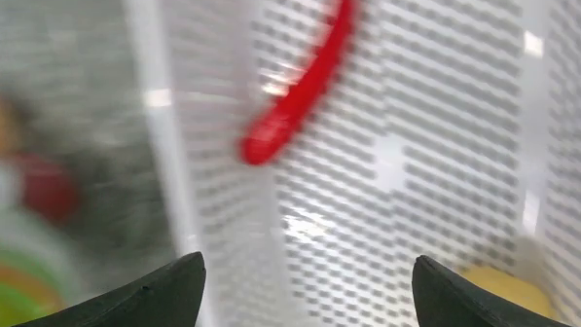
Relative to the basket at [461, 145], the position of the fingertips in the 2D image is lower.
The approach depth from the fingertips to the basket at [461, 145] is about 124 mm.
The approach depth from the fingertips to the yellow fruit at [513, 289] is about 35 mm.
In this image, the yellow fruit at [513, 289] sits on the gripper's right.
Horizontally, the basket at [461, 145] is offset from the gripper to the right.
